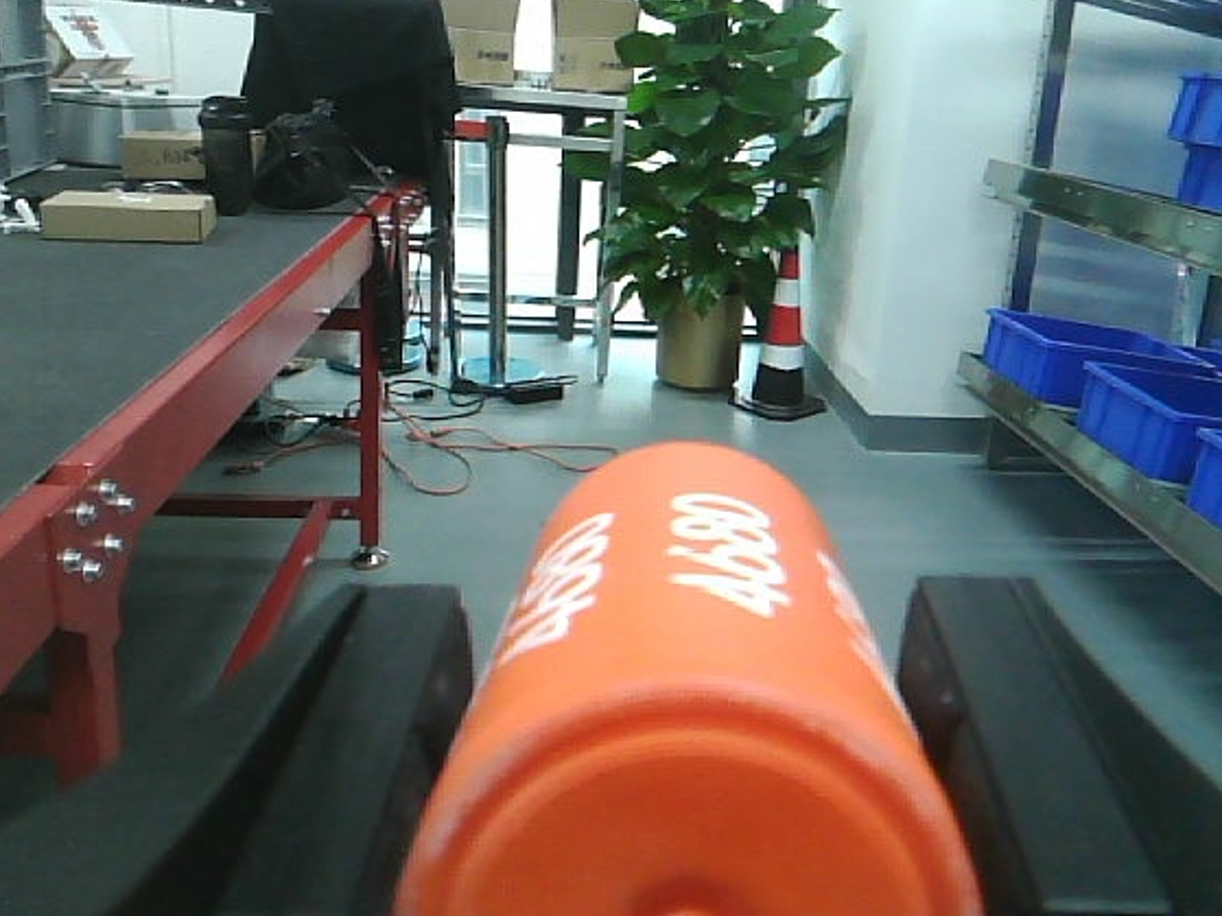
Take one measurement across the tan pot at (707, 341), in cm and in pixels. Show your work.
Actual span ≈ 25.2 cm
Edges: (659, 336), (740, 345)
Apparent span = √((740 - 659)² + (345 - 336)²) = 81 px
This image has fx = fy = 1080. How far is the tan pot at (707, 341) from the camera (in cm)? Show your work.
Depth = focal length × actual span / apparent span = 1080 × 25.2 / 81 = 336.0 cm
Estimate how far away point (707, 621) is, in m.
0.099
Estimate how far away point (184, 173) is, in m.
2.213
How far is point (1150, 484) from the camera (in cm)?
212.9
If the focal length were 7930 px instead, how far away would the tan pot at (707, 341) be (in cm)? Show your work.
Depth = focal length × actual span / apparent span = 7930 × 25.2 / 81 = 2467.1 cm
